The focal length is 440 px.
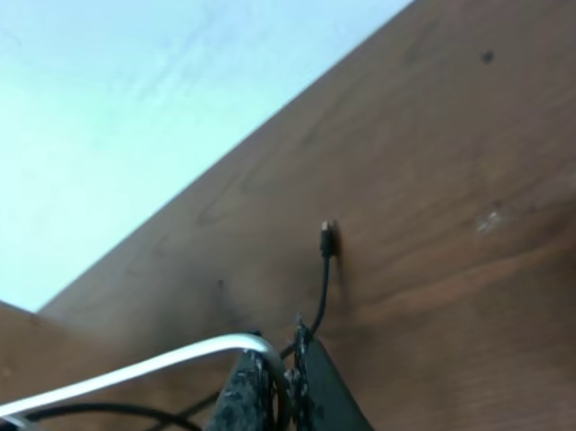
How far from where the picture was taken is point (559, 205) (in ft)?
0.799

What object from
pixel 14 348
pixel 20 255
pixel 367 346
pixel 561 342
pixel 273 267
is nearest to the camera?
pixel 561 342

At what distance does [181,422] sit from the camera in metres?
0.387

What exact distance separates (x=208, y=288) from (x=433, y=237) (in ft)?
0.872

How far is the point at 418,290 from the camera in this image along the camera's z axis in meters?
0.281

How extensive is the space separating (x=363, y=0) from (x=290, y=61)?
10.5 cm

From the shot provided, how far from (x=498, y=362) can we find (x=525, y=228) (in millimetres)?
78

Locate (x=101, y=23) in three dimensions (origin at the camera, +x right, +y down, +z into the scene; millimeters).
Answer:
(-214, -221, 495)

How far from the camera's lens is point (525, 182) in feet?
0.871

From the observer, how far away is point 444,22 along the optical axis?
405 mm

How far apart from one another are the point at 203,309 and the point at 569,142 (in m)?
0.355

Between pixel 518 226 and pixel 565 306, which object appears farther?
pixel 518 226

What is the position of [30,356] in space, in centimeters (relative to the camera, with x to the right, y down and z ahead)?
(-51.7, 28.3, 85.5)

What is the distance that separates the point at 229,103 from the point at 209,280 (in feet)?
0.773

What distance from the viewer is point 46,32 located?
509mm

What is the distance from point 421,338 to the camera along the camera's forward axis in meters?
0.262

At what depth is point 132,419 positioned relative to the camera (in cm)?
45.3

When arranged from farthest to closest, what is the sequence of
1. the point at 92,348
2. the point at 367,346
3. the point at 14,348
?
the point at 14,348 > the point at 92,348 > the point at 367,346

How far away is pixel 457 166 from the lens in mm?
309

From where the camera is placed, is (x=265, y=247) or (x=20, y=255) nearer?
(x=265, y=247)

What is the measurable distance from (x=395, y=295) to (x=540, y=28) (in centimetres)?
21.9

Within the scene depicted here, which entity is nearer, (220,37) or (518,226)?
(518,226)

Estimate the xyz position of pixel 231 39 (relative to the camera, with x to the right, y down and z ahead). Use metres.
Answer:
(-0.065, -0.203, 0.503)
